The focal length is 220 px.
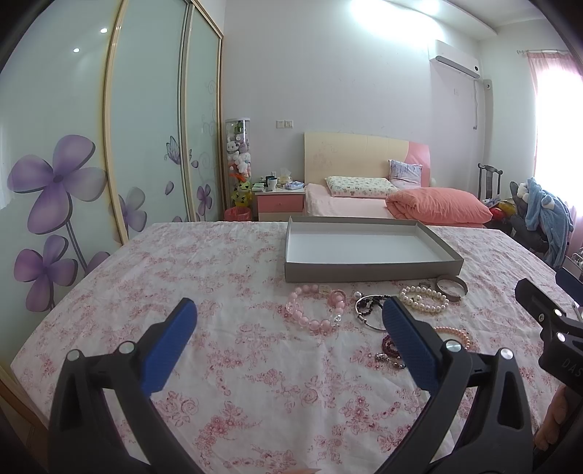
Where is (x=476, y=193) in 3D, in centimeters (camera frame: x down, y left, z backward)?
(-63.3, -266.8, -235.3)

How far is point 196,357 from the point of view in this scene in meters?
0.204

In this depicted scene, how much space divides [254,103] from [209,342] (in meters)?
2.367

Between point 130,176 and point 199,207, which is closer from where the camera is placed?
point 130,176

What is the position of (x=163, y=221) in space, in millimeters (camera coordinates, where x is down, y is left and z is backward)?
(-103, 785, -1220)

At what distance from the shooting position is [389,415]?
140 mm

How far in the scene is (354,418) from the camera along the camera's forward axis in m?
0.143

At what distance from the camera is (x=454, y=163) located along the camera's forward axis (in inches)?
87.04

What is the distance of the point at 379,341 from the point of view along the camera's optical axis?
0.741 feet

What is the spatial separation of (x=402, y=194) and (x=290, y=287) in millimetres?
1378

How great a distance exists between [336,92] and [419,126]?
41.28 inches

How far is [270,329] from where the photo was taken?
0.250 meters

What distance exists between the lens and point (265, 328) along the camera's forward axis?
0.824 ft

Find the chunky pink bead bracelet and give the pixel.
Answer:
(315, 309)

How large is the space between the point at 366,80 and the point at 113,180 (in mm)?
2448

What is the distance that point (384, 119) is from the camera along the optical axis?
81.20 inches

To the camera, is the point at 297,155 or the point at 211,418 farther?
the point at 297,155

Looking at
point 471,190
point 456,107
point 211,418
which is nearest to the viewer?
point 211,418
